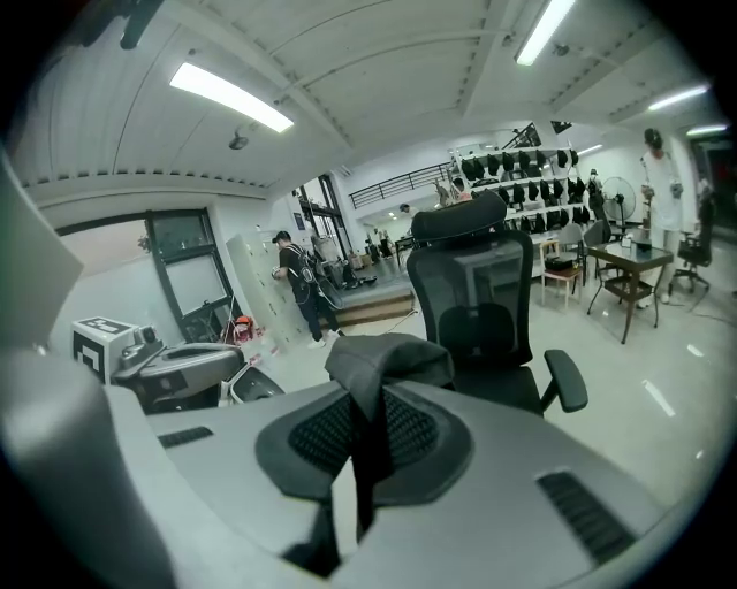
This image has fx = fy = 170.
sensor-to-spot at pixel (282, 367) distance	6.6 feet
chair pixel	(478, 299)
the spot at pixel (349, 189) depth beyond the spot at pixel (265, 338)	10.7 feet
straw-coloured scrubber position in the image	Not in this picture
